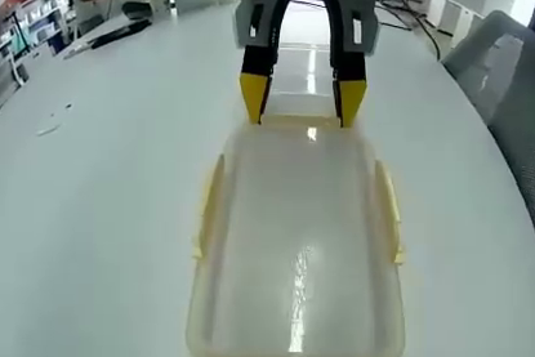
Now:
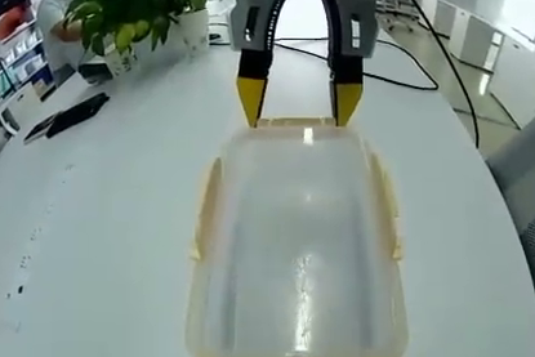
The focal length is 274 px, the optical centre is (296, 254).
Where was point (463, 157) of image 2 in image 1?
[421, 58]
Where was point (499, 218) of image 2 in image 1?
[445, 83]
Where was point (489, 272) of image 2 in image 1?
[435, 97]
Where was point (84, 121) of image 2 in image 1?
[129, 36]
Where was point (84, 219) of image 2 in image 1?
[139, 66]
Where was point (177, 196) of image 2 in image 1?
[218, 50]
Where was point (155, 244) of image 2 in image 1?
[201, 64]
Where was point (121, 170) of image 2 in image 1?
[172, 46]
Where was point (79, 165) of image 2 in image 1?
[131, 50]
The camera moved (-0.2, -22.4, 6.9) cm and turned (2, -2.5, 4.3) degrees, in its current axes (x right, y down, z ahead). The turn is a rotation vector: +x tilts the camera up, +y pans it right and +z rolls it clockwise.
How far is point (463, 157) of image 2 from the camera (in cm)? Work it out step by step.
Match in image 1: (421, 58)
Lens distortion: too large to triangulate
Estimated depth: about 27.9 cm
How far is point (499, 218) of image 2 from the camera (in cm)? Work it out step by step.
Match in image 1: (445, 83)
Lens distortion: too large to triangulate
Estimated depth: about 23.5 cm
